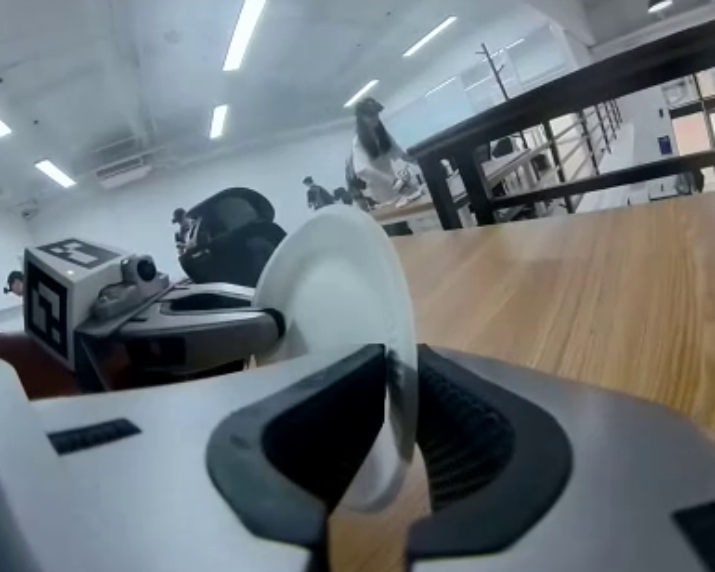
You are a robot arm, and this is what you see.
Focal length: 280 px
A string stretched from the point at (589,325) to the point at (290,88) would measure 6.25 metres.
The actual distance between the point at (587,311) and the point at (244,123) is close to 6.69 metres.
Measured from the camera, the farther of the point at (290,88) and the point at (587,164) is the point at (290,88).
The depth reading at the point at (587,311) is 0.25 metres.
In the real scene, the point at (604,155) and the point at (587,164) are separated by 1.24 metres, point to point.
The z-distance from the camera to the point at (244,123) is 5.25 metres.
